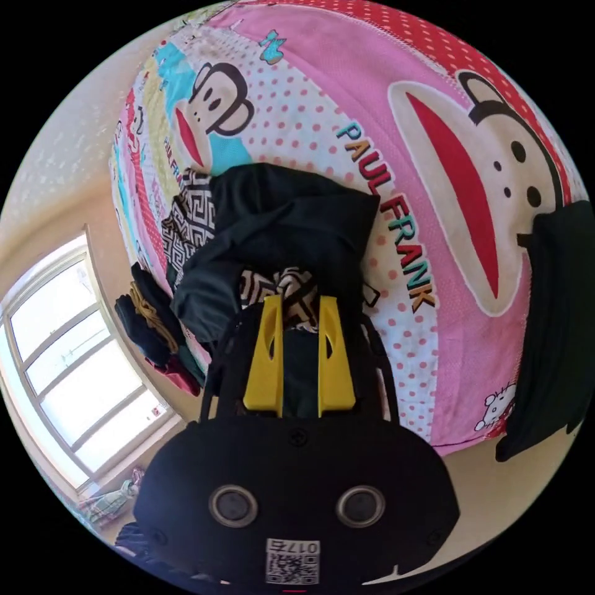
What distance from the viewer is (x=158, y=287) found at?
473mm

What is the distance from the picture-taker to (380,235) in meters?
0.119

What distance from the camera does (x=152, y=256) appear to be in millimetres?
399

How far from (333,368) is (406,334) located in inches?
4.17

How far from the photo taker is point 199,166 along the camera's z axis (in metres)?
0.169

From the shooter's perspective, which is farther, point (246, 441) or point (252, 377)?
point (252, 377)

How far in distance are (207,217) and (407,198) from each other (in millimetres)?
224

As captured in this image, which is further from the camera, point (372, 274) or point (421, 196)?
point (372, 274)

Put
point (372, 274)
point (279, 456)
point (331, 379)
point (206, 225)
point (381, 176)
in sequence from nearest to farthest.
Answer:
point (279, 456) < point (331, 379) < point (381, 176) < point (372, 274) < point (206, 225)

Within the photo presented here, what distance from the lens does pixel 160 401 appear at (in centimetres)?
97.0

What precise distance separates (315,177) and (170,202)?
284 millimetres

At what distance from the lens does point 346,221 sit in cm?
11.4

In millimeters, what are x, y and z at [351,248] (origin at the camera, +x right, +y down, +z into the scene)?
(40, -41, 122)

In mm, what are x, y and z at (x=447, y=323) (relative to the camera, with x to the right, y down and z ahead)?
(122, 16, 110)

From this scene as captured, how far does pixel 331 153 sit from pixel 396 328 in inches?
6.32

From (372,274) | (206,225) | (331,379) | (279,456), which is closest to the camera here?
(279,456)

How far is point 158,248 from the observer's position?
34.6 centimetres

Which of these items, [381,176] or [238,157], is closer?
[381,176]

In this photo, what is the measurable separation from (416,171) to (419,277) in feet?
0.260

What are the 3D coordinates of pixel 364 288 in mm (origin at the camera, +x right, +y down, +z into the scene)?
(59, -13, 144)

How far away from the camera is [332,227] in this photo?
11.8cm

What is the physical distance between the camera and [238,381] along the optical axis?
2.60 inches

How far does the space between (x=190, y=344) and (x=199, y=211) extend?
505 mm
